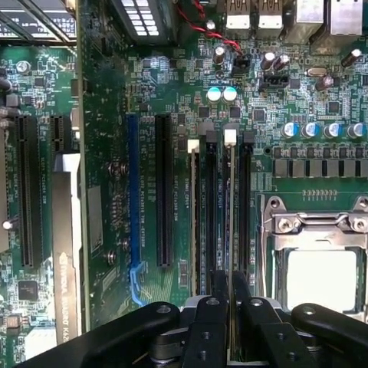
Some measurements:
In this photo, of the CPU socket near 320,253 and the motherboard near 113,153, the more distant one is the CPU socket.
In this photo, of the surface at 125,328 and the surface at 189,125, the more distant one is the surface at 189,125.
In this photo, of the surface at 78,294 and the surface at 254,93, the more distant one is the surface at 254,93.
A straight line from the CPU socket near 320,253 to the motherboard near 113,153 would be 0.133 meters long.
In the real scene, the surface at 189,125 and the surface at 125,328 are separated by 0.124 meters, point to point.
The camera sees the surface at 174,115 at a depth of 0.184 meters.
